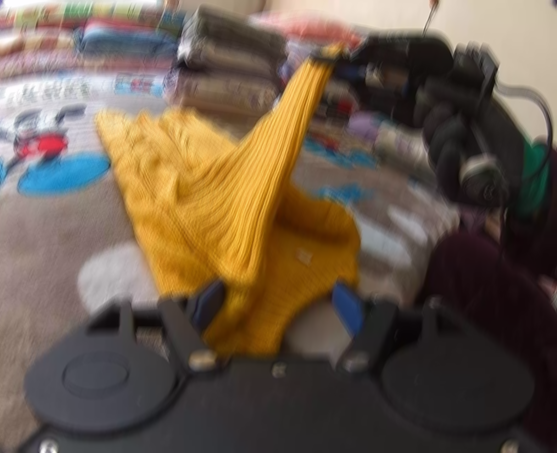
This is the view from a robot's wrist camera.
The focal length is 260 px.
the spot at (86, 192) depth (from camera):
189 mm.
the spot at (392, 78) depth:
1082 mm.
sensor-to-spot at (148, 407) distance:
40 mm.
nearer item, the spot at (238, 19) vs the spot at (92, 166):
The spot at (92, 166).
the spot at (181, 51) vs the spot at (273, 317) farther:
The spot at (181, 51).
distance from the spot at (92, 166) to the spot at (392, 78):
1349 mm.
